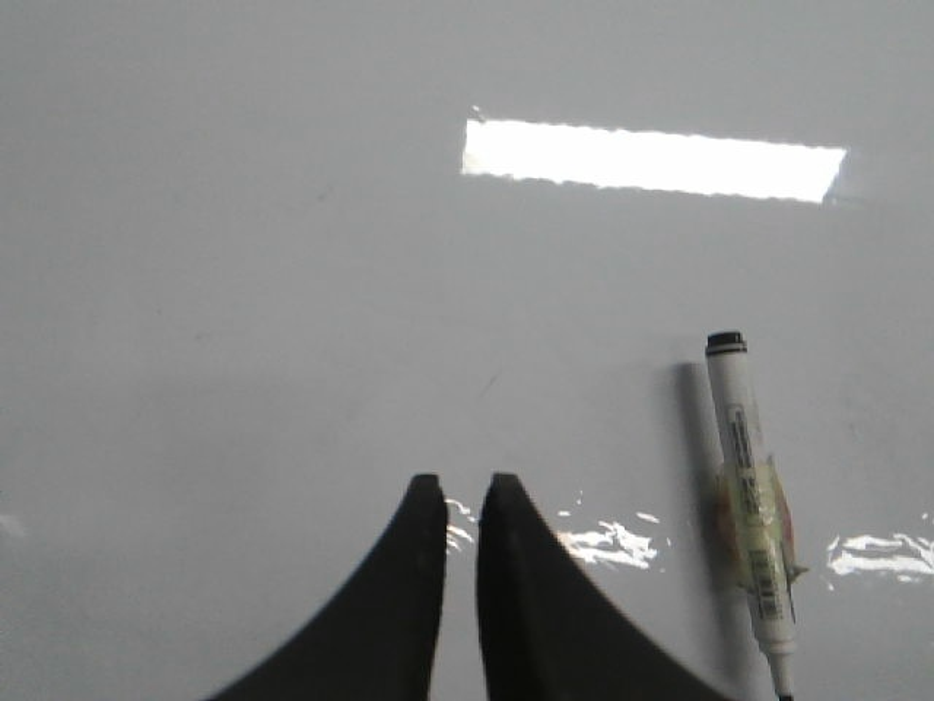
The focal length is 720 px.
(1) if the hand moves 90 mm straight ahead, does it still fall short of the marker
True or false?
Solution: True
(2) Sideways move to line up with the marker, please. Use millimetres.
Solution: Right 107 mm
